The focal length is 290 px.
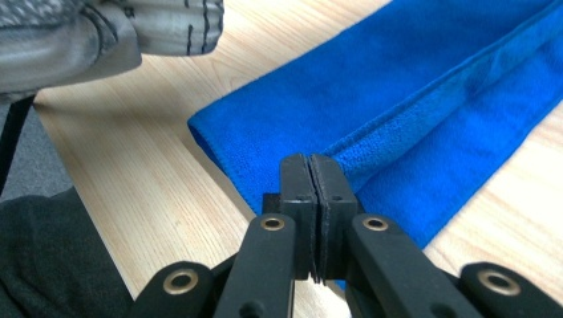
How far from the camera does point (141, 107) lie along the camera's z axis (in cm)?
21.1

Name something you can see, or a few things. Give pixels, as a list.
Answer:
- patterned sleeve (113, 33)
- cloth (399, 105)

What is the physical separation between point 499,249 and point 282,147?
128mm

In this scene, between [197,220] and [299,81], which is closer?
[197,220]

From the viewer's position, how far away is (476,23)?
0.229 m

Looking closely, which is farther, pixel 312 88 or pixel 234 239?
pixel 312 88

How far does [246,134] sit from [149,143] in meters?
0.067

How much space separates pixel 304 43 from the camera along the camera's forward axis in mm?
242

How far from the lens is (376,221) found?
72 millimetres

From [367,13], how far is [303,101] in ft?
0.414

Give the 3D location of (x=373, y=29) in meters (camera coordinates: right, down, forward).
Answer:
(0.076, -0.106, 0.236)

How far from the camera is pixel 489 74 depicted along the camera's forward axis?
191mm

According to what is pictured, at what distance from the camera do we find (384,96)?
201 millimetres

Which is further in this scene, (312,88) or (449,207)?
(312,88)

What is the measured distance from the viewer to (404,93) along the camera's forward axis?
0.656 ft

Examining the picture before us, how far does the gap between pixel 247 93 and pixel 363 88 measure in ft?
0.270

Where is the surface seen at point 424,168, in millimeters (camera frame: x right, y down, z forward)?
(85, 6, 170)

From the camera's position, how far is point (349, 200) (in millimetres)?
76
